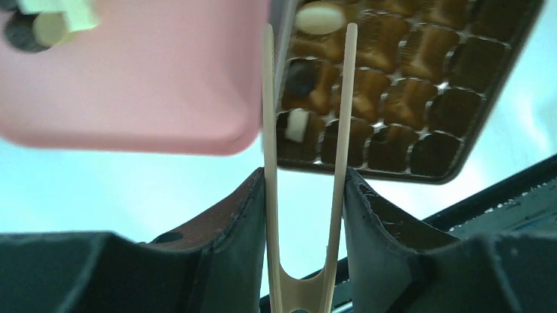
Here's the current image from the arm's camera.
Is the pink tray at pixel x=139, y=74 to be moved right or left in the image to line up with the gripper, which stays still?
right
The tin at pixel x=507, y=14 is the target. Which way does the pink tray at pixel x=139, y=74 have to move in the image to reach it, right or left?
right
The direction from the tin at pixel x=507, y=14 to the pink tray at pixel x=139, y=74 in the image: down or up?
down
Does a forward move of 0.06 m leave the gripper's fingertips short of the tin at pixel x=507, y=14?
yes
